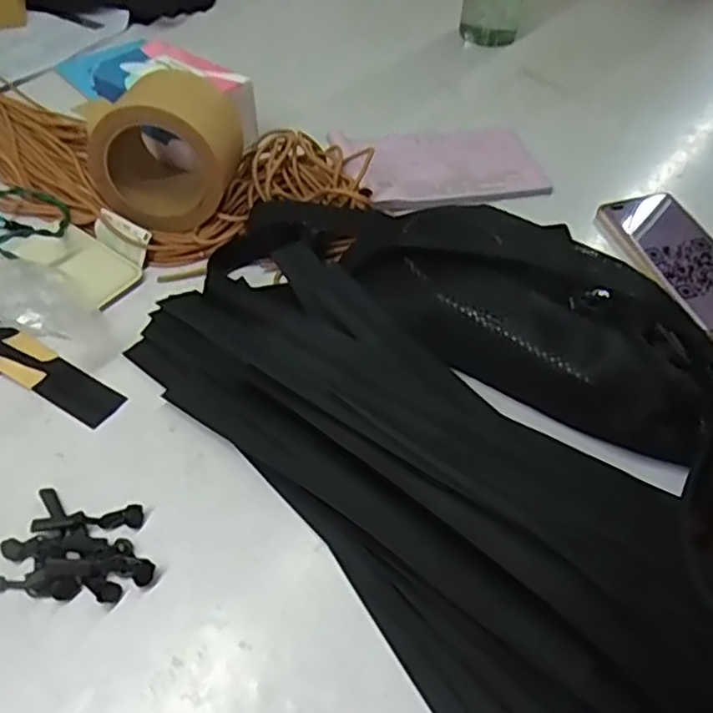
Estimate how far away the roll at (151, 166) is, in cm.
53.5
